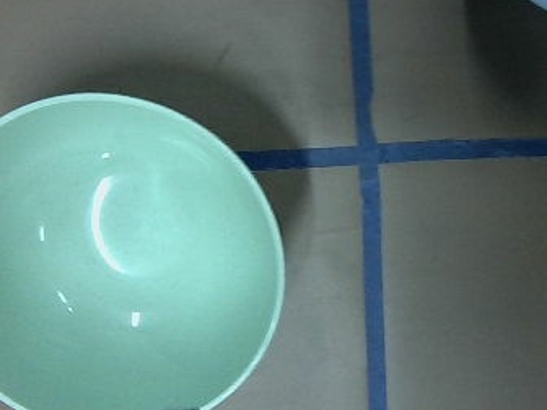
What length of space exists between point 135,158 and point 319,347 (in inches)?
5.39

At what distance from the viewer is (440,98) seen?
37.1 centimetres

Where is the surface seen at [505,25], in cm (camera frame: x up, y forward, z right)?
(8.9, 36.0, 11.5)

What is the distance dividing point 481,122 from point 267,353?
0.17m

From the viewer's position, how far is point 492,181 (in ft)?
1.24

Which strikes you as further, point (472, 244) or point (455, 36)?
point (472, 244)

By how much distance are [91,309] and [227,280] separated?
0.07 m

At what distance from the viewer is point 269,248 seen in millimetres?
334

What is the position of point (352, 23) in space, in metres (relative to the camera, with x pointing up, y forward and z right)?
(0.090, 0.367, 0.039)

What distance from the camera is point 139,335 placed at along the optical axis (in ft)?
1.28

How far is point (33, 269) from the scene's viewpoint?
0.39 meters

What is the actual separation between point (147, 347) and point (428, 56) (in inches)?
7.87

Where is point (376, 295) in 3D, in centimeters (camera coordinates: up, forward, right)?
(-4.8, 39.7, 5.4)

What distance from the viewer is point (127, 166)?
387 millimetres

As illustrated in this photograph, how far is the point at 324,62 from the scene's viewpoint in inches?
14.67

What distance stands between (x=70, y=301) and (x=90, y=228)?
37mm

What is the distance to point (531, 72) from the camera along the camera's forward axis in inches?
14.35

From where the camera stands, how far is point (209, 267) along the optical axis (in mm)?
391

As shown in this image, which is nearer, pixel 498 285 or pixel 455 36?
pixel 455 36

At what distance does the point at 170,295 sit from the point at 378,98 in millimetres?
145
